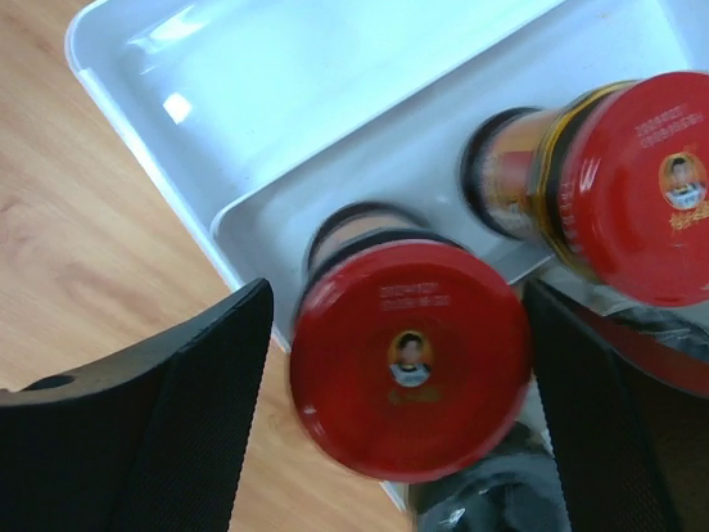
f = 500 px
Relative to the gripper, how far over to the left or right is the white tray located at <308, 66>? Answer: I'd say 0.045 m to the left.
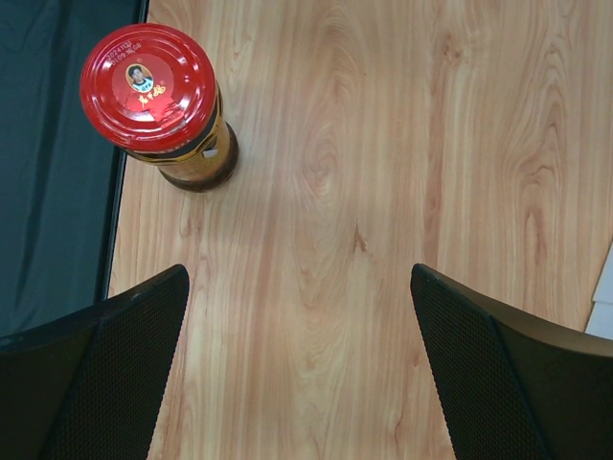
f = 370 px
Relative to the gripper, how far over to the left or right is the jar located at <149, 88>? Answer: I'd say 0.073 m to the left.
